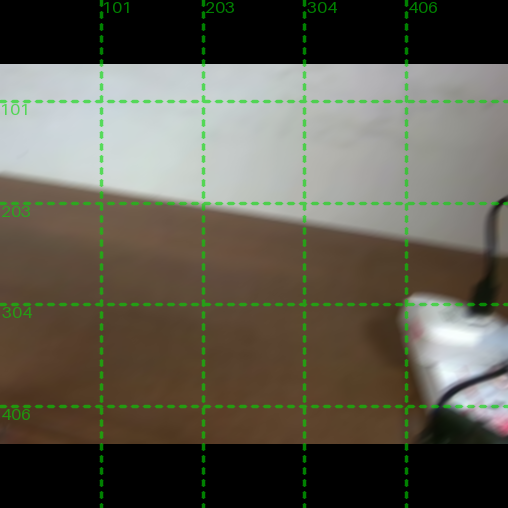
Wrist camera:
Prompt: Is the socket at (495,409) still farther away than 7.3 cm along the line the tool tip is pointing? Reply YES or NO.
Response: YES.

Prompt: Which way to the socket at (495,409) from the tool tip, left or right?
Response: Right.

